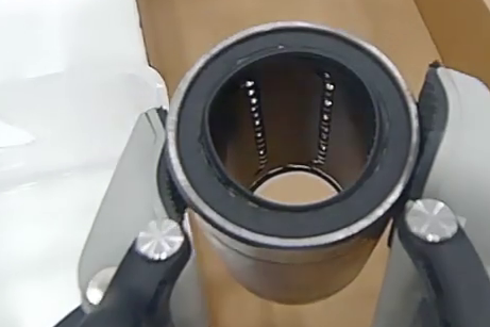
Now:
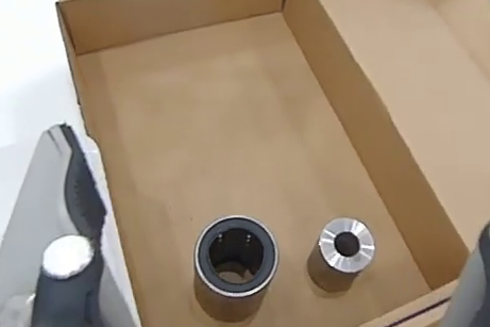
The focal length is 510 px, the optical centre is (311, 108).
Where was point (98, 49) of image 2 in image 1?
out of view
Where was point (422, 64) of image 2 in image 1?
out of view
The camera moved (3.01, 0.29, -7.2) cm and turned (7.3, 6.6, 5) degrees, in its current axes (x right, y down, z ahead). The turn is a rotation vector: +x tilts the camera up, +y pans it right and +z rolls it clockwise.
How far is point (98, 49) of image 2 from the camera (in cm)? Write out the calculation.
In image 1: out of view, so can't triangulate
Estimated depth: about 45.5 cm
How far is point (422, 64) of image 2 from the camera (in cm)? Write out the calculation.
In image 1: out of view, so can't triangulate
Estimated depth: about 47.5 cm
